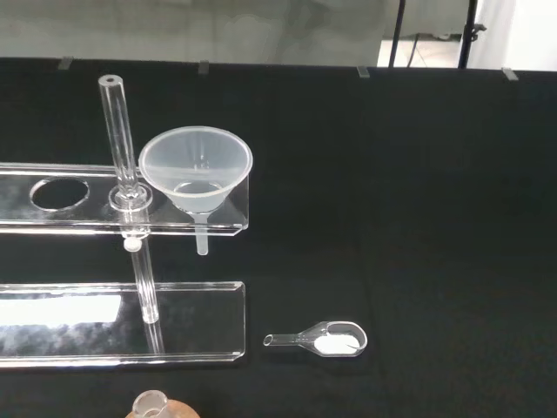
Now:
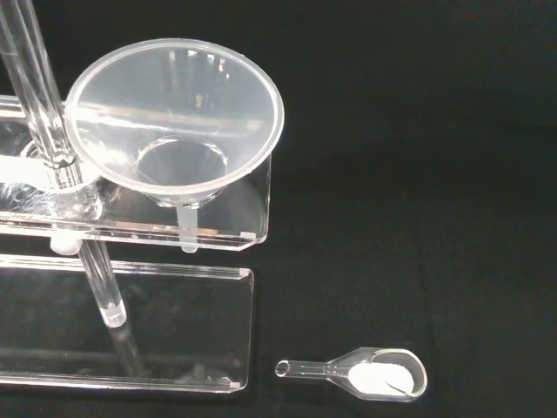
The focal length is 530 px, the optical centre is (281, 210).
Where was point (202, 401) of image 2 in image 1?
[214, 366]
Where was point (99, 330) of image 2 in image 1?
[139, 330]
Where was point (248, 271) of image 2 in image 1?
[240, 283]
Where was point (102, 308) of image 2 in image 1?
[143, 307]
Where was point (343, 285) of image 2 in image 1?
[307, 288]
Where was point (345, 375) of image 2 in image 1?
[311, 341]
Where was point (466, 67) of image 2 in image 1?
[391, 140]
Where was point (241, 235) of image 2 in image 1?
[233, 225]
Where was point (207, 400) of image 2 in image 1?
[217, 364]
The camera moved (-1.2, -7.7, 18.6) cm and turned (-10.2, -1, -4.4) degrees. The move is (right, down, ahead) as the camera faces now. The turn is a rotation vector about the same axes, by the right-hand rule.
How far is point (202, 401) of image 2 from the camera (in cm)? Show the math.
Same point in image 1: (214, 366)
Lens distortion: small
With the camera's turn undone = (214, 366) rotated by (10.2, 1, 4.4) degrees = (218, 262)
Shift in y = 262 - 401 = -139 px
Pixels from centre = 262 - 210 = 52 px
Depth = (focal length * move down - pixels from centre * move ahead) / shift = (530 * (-7.7) - 52 * 18.6) / (-139) = (-4081 - 967.2) / (-139) = -5048.2 / (-139) = 36.3 cm
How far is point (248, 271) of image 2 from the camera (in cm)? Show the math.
Same point in image 1: (240, 283)
Lens distortion: small
With the camera's turn undone = (240, 283) rotated by (10.2, 1, 4.4) degrees = (248, 185)
Shift in y = 185 - 271 = -86 px
Pixels from centre = 185 - 210 = -25 px
Depth = (focal length * move down - pixels from centre * move ahead) / shift = (530 * (-7.7) - (-25) * 18.6) / (-86) = (-4081 - (-465)) / (-86) = -3616 / (-86) = 42.0 cm
